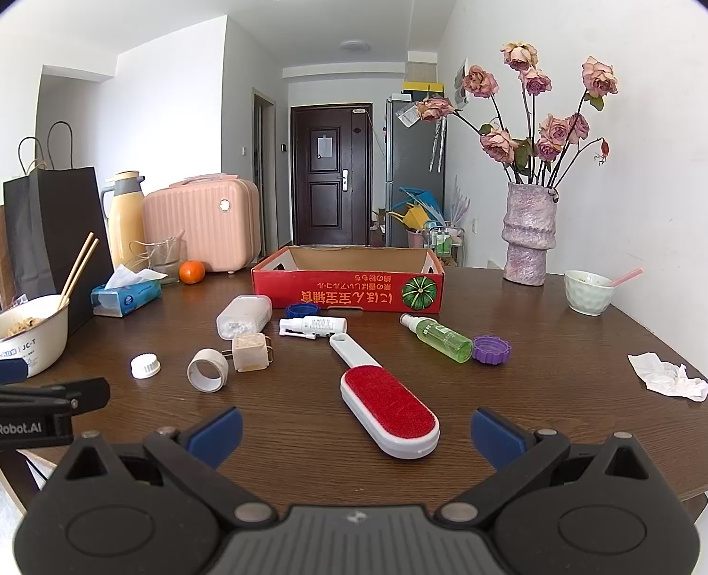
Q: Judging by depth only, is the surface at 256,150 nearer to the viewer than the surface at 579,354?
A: no
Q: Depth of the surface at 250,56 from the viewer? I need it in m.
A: 3.14 meters
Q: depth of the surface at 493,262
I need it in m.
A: 1.72 meters
